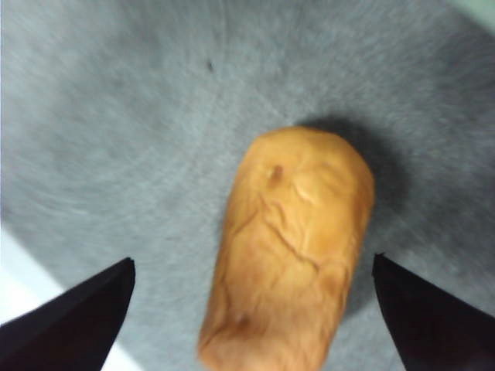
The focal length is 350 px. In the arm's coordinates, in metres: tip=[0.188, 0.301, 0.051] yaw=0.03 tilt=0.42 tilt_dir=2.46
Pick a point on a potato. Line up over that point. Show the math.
Potato: pixel (290, 247)
Spot straight below the gripper: (256, 268)
Error right in the image ≈ 0.016 m
Error up in the image ≈ 0.014 m
Image right, in the arm's axes = (cos(yaw), sin(yaw)) = (cos(0.03), sin(0.03)) = (1.000, 0.030)
Image up, in the arm's axes = (-sin(yaw), cos(yaw)) = (-0.030, 1.000)
Move = error right * image right + error up * image up = 0.016 * (1.000, 0.030) + 0.014 * (-0.030, 1.000) = (0.016, 0.014) m
New position = tip + move = (0.188, 0.301) + (0.016, 0.014) = (0.204, 0.315) m
Length of the move = sqrt(0.016^2 + 0.014^2) = 0.021 m
Lined up before moving (within 0.02 m)? 0.021 >= 0.02, so no
